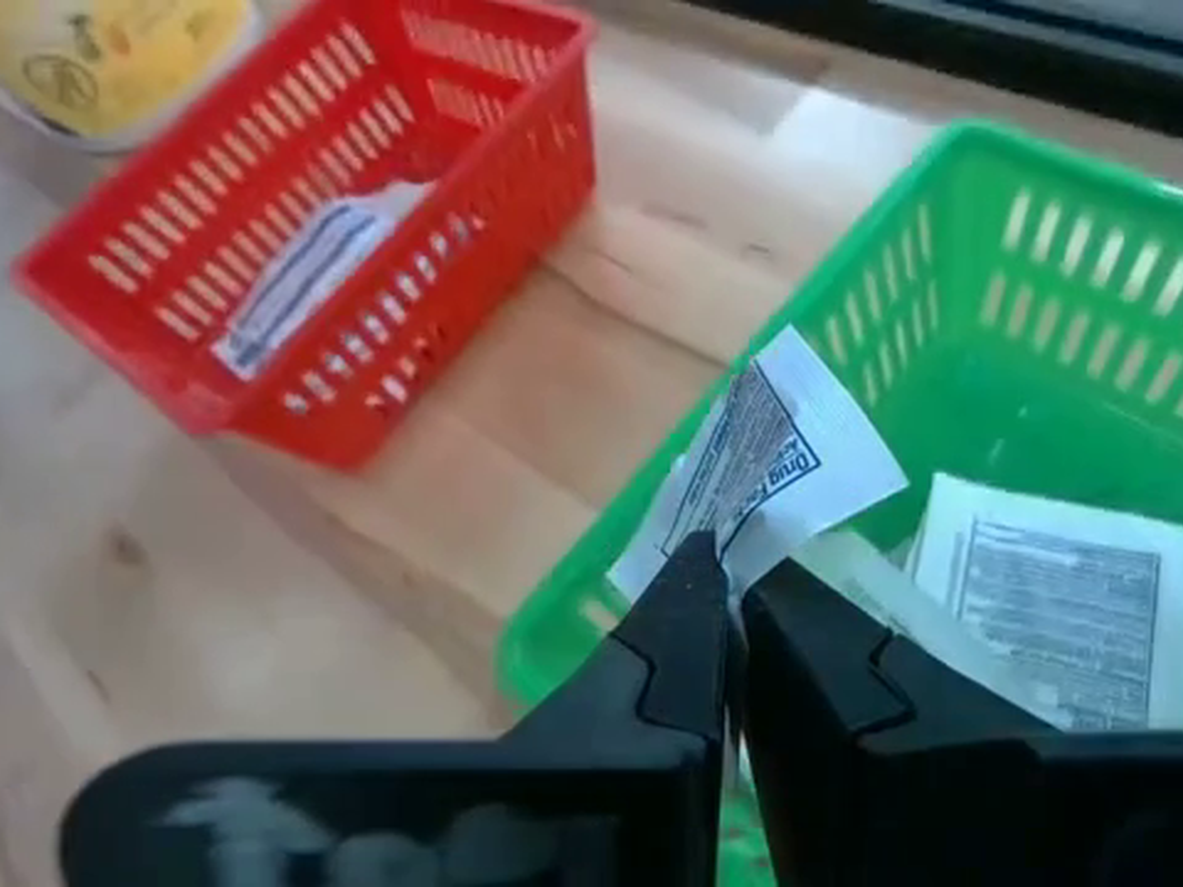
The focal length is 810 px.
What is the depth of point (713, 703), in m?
0.064
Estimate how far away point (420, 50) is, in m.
0.280
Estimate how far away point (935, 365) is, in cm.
20.7
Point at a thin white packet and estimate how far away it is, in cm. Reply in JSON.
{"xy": [787, 466], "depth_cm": 10.4}
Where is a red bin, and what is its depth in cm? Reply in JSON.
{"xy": [400, 89], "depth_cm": 29.4}
